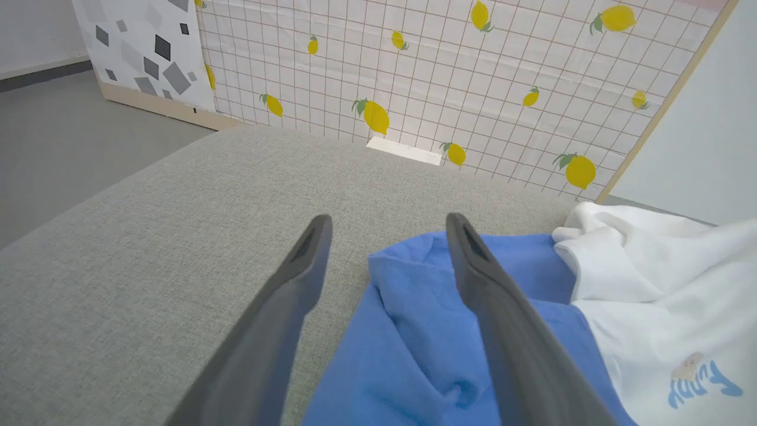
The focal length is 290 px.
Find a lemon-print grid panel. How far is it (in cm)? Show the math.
Pixel: (443, 77)
Edge pixels: (213, 99), (666, 99)
Apparent span = 666 - 213 = 453 px
Real span: about 120.9 cm
Depth = focal length * real span / apparent span = 290 * 120.9 / 453 = 77.4 cm
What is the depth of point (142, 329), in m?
0.151
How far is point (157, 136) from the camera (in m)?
0.942
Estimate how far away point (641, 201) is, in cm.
90.4
